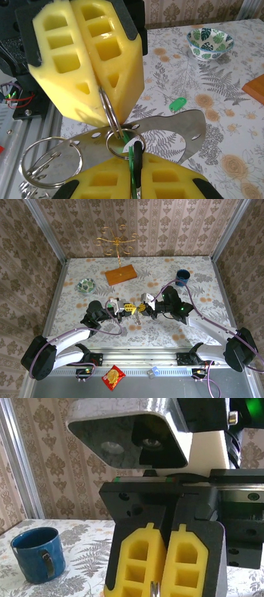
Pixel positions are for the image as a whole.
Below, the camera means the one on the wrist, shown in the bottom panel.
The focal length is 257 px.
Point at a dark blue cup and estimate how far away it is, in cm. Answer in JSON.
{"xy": [34, 559], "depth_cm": 47.3}
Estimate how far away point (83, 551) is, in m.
0.610
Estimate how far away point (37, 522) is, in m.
0.792
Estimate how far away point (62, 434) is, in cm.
73.7
